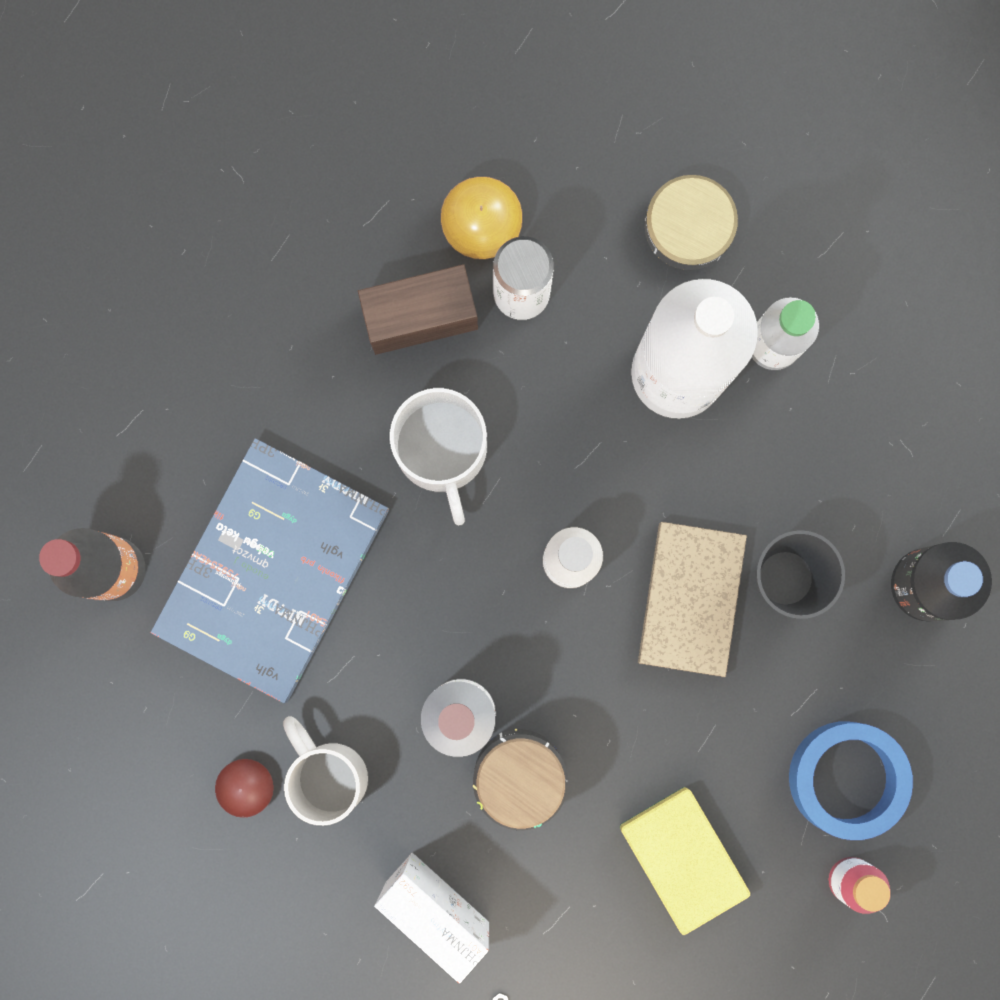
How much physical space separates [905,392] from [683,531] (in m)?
0.252

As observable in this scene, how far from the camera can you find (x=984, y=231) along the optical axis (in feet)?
6.031

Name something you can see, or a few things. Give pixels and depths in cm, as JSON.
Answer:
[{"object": "jar", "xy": [520, 780], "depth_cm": 166.6}]

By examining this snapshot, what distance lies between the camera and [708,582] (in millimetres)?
1787

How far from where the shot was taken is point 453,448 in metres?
1.818

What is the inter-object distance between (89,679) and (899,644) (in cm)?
75.7

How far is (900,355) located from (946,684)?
31.2 centimetres

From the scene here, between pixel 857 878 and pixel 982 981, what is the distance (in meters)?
0.187

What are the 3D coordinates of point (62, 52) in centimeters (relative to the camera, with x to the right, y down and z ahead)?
(-41.8, -42.8, 185.1)

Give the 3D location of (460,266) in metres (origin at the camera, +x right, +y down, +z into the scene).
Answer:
(-0.036, -0.212, 1.759)

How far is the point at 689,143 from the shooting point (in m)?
1.844

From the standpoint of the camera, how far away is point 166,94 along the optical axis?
6.061 feet

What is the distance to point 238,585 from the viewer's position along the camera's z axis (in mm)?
1782

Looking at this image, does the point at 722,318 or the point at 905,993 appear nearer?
the point at 722,318

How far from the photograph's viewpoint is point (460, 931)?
1.620 metres

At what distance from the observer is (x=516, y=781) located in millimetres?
1666

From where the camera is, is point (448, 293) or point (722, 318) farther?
point (448, 293)
